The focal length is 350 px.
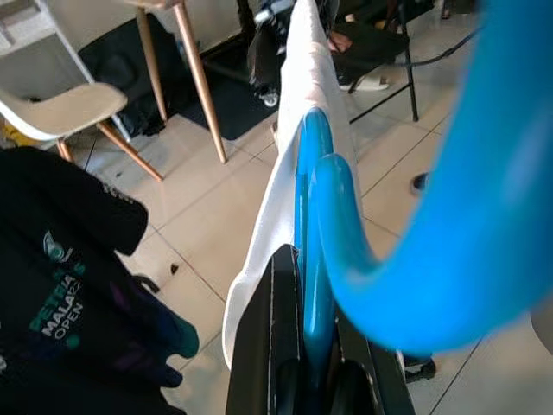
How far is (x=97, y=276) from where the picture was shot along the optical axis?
0.63 meters

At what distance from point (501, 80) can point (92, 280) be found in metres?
0.69

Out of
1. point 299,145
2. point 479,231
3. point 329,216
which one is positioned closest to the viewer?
point 479,231

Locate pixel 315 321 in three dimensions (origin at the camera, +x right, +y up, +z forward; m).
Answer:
(0.008, -0.022, 0.068)

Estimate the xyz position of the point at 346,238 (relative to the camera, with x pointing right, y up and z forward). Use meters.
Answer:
(0.013, -0.005, 0.062)

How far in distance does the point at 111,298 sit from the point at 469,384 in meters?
0.86

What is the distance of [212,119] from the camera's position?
141.8 centimetres

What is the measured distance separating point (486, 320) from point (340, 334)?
26mm

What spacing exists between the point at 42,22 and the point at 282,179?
66.67 inches

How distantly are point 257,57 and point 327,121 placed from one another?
0.25 m

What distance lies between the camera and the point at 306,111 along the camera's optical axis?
0.422 feet

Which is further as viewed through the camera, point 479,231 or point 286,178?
point 286,178

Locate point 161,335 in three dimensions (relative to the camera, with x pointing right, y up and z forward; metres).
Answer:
(-0.245, -0.276, 0.754)

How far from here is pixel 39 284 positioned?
1.768 ft

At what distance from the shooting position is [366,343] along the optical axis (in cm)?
6.5

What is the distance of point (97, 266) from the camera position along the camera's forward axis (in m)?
0.63

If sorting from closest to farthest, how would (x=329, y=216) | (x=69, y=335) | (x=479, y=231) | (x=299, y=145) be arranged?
(x=479, y=231), (x=329, y=216), (x=299, y=145), (x=69, y=335)

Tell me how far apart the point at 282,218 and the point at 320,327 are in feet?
0.23

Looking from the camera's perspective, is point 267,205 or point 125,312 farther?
point 125,312

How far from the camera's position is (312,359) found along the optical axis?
68mm

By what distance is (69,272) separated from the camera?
0.58 meters

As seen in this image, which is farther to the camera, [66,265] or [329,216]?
[66,265]

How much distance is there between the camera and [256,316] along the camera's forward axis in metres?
0.07
